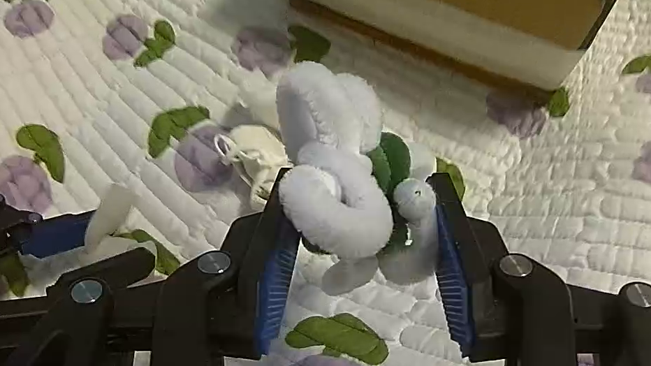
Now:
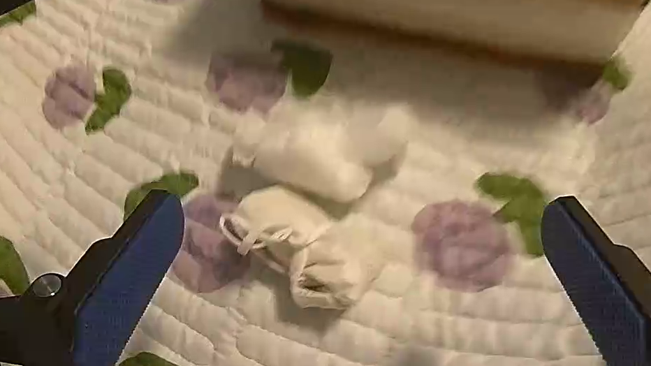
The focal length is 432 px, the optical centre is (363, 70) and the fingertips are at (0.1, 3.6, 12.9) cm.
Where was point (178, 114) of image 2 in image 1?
[206, 65]
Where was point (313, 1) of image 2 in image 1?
out of view
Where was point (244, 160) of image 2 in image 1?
[243, 104]
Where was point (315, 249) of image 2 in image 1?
[273, 171]
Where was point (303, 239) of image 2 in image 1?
[266, 162]
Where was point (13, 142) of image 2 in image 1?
[74, 64]
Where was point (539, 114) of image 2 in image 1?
[480, 120]
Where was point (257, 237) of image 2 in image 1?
[236, 153]
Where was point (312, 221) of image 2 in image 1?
[276, 151]
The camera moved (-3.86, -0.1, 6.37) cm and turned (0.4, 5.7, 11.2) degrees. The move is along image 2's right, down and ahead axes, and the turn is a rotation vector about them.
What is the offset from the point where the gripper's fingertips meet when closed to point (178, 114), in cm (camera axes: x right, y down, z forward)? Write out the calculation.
Same point in image 1: (206, 65)
Lens distortion: too large to triangulate
Depth by eye ≈ 21.3 cm
Right of the camera ≈ -9.8 cm
Down from the camera ≈ 2.3 cm
Offset = (right, down, depth) - fingertips = (-9.8, 2.3, 21.3) - (0.1, 3.6, 12.9) = (-9.9, -1.3, 8.4) cm
Is that point where the fingertips would close? no
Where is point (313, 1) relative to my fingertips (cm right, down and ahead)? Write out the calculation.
Same point in image 1: out of view, so can't triangulate
Depth by eye ≈ 23.1 cm
Right of the camera = (x - centre x) × depth / focal length = (313 - 363) × 23.1 / 432 = -2.7 cm
Down from the camera = (y - centre y) × depth / focal length = (1 - 70) × 23.1 / 432 = -3.7 cm
Offset = (right, down, depth) - fingertips = (-2.7, -3.7, 23.1) - (0.1, 3.6, 12.9) = (-2.8, -7.3, 10.2) cm
Is that point where the fingertips would close? no
